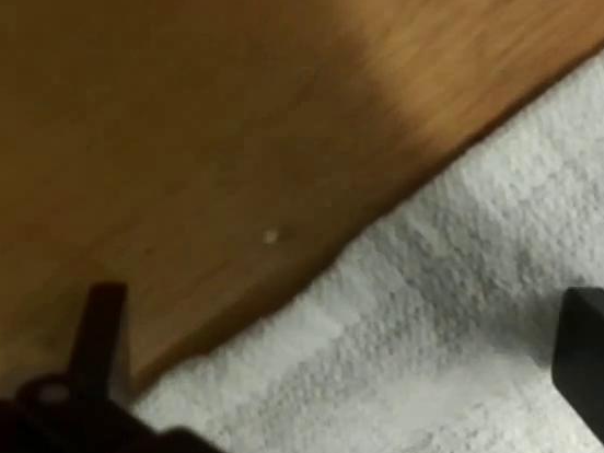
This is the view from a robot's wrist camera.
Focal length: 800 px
**Depth to the point at (91, 204), please.
A: 15 centimetres
B: 9 centimetres**
A

**Tell me the distance between the point at (422, 419) and the point at (484, 222).
A: 2 centimetres
B: 4 centimetres**
B

**How much distance separates the camera from the point at (231, 371)?
A: 16 centimetres
B: 8 centimetres
C: 11 centimetres**
A

**How far is it from the point at (466, 443) over to the point at (385, 286)?
A: 2 centimetres
B: 4 centimetres
C: 3 centimetres**
B

